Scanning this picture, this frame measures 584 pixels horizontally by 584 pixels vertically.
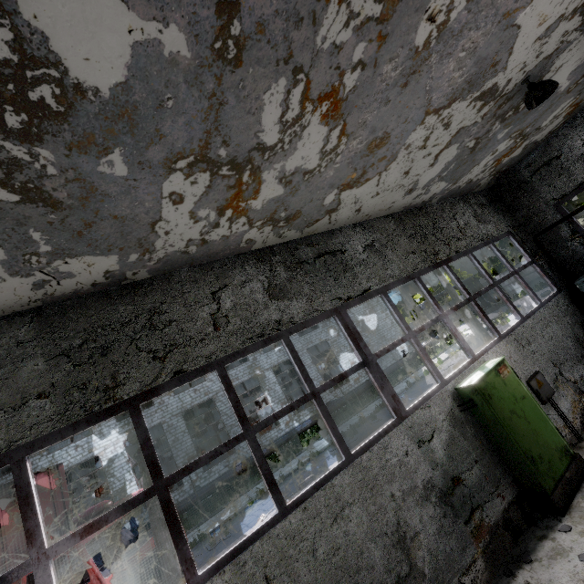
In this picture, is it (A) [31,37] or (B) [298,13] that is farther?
(B) [298,13]

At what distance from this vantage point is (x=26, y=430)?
12.1 feet

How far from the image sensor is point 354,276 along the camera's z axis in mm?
6707

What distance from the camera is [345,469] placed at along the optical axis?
4.71 m

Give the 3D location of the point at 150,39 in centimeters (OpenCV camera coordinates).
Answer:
(-110, -196, 227)

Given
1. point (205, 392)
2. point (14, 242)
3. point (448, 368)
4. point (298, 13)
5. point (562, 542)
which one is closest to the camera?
point (298, 13)

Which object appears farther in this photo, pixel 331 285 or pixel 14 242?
pixel 331 285

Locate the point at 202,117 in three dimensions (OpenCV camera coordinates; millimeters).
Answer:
(-932, -1813, 3029)

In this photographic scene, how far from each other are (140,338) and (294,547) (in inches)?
148

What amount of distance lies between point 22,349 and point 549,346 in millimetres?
11372

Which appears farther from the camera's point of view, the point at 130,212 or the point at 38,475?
the point at 38,475

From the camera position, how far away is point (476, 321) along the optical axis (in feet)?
50.8

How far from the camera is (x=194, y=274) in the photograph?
17.8 feet

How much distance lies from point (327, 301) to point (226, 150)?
3.56 m

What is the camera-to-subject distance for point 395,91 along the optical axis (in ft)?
13.4

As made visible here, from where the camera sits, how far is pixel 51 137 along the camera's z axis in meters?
2.52

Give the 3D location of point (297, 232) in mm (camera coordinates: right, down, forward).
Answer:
(110, -1306, 6383)

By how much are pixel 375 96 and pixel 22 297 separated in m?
5.56

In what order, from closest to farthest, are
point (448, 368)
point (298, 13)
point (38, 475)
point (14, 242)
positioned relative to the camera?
point (298, 13)
point (14, 242)
point (38, 475)
point (448, 368)

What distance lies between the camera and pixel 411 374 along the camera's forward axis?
26.6m

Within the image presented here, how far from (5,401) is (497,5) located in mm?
7985

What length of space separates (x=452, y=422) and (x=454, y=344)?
27919mm

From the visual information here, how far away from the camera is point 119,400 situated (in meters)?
4.14
